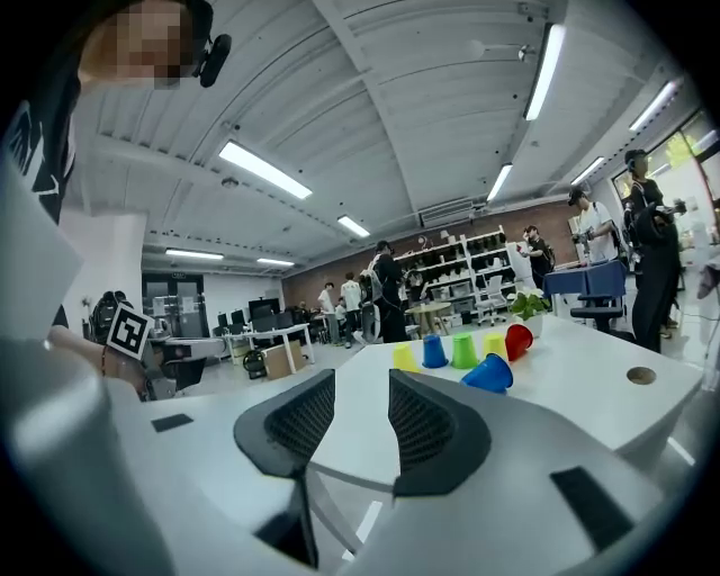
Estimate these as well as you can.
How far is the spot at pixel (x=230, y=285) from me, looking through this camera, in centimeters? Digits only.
447.9
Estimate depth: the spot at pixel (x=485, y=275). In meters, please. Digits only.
3.425
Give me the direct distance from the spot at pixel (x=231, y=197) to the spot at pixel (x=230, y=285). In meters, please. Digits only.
3.425
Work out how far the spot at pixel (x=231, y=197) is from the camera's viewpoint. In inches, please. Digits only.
80.6
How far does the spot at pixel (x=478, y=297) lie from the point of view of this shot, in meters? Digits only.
3.395
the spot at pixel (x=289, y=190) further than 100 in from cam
No
